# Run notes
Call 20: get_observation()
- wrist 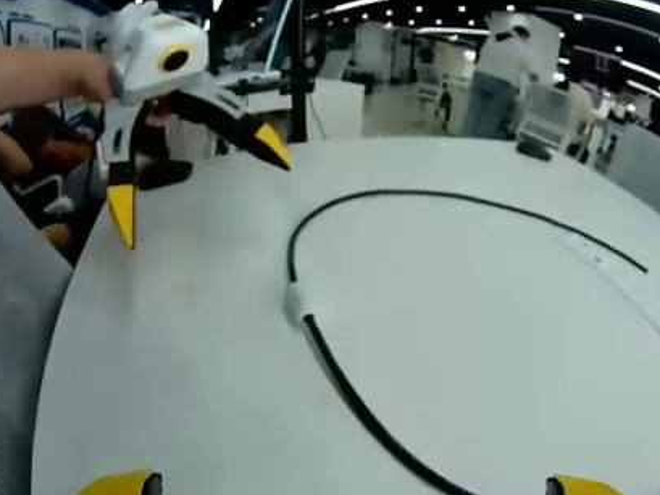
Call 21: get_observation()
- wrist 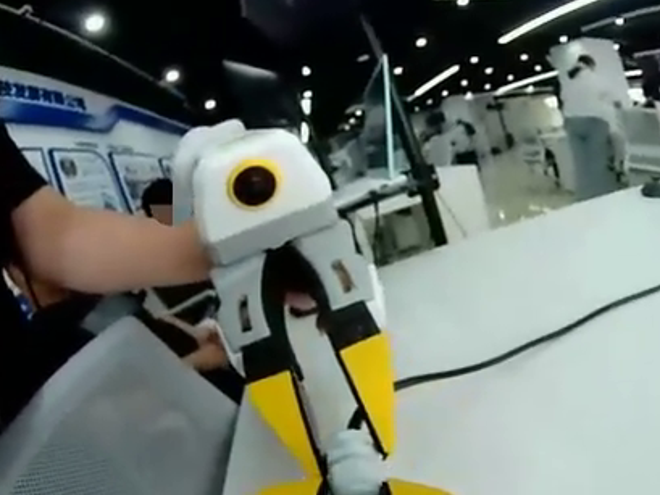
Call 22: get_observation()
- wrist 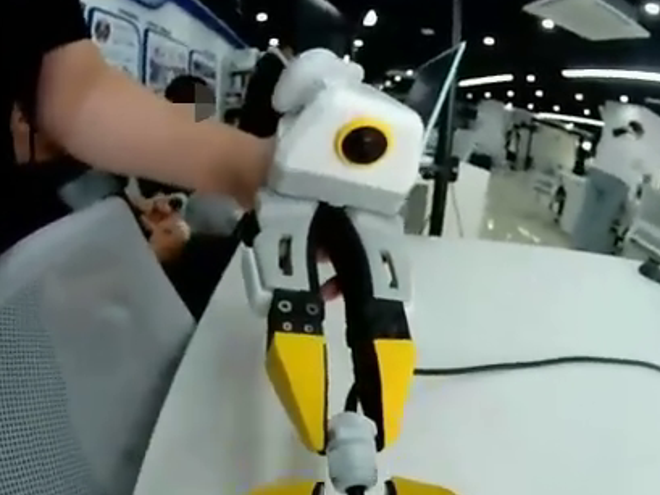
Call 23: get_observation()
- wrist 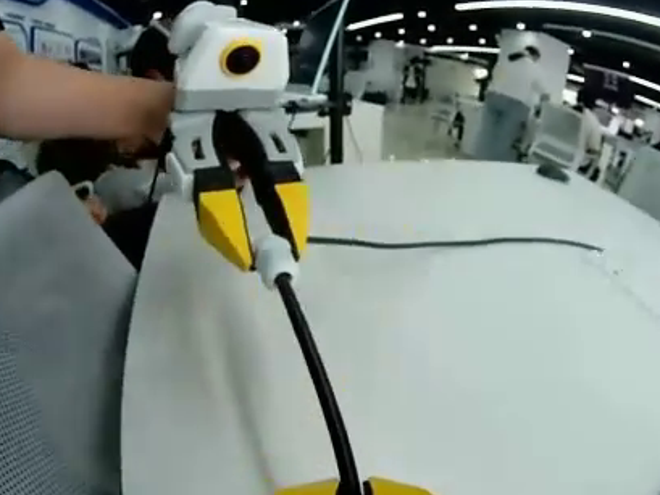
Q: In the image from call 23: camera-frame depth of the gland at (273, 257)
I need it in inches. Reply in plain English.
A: The gland at (273, 257) appears at a camera distance of 6.7 inches.
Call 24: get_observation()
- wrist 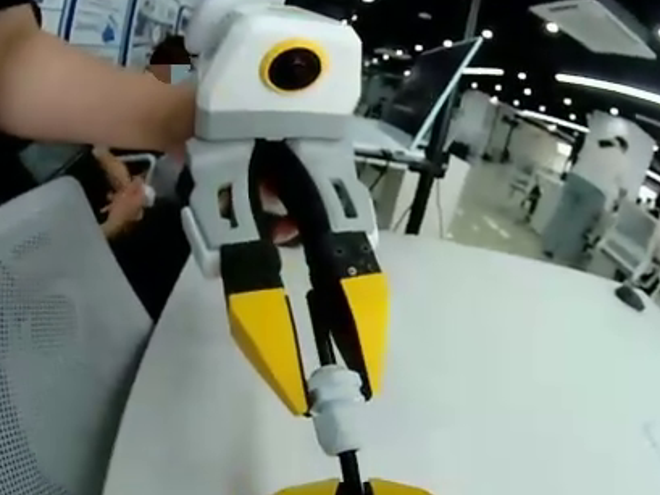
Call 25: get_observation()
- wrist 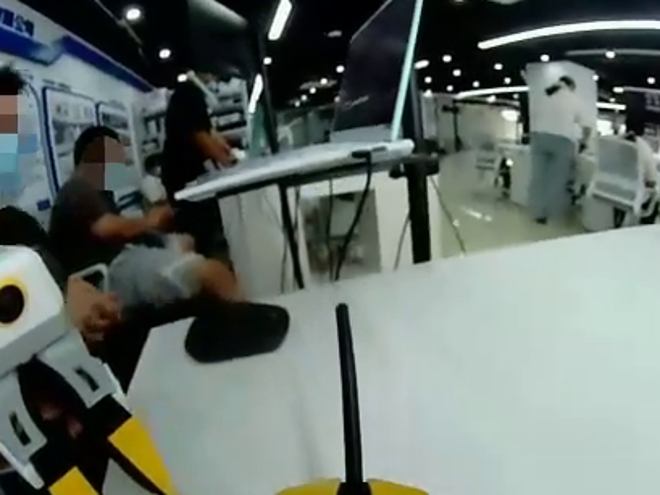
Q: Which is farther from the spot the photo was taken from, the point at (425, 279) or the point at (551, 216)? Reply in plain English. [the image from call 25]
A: Between the point at (425, 279) and the point at (551, 216), the object deeper in the scene is the point at (551, 216).
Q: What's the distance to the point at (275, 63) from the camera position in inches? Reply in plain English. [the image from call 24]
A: The camera sees the point at (275, 63) at a depth of 5.0 inches.
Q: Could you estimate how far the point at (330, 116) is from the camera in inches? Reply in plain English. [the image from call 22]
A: The depth at the point at (330, 116) is 5.9 inches.
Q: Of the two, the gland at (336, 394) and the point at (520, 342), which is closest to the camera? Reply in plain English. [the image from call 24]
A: Of the gland at (336, 394) and the point at (520, 342), the one in front from the camera's view is the gland at (336, 394).
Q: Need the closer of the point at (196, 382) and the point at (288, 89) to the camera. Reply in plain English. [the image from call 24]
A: Looking at the point at (196, 382) and the point at (288, 89), the camera sits closer to the point at (288, 89).
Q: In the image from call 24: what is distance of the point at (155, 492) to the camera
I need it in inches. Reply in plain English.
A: In camera coordinates, the point at (155, 492) has a depth of 6.1 inches.
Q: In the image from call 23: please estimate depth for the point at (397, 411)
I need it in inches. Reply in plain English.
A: The depth of the point at (397, 411) is 7.9 inches.
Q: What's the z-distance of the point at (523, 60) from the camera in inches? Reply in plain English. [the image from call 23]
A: The z-distance from the camera to the point at (523, 60) is 113.0 inches.
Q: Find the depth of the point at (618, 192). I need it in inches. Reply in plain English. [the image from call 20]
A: Measured from the camera, the point at (618, 192) is 26.1 inches away.
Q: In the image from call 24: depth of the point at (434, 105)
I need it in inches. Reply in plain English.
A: From where the picture was taken, the point at (434, 105) is about 20.6 inches away.
